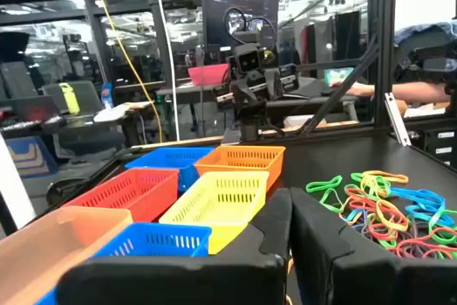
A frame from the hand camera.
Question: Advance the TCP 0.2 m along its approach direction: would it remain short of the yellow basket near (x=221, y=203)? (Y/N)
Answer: Y.

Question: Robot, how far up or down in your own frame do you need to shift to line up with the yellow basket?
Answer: Down: 0.193 m.

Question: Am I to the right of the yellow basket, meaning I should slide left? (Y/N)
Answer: Y.

